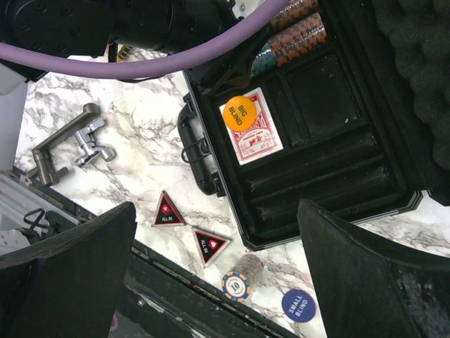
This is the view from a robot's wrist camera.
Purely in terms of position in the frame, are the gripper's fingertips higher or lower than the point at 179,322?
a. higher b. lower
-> a.
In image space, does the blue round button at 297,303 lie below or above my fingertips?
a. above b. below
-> b.
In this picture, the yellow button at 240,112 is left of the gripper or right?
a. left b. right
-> b.
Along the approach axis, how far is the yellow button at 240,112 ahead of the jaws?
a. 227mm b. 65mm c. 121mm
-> a.
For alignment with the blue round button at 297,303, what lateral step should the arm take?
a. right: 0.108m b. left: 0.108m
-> a.
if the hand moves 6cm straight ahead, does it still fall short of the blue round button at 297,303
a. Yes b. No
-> b.
